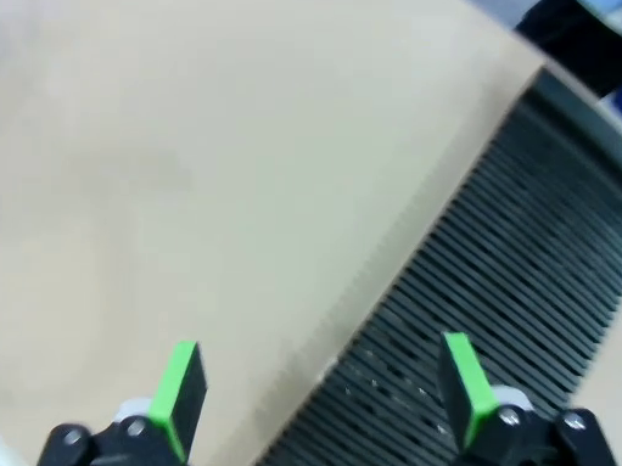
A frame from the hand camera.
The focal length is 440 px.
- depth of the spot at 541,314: 30.2 centimeters
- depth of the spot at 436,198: 33.7 centimeters
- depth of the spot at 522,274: 30.6 centimeters
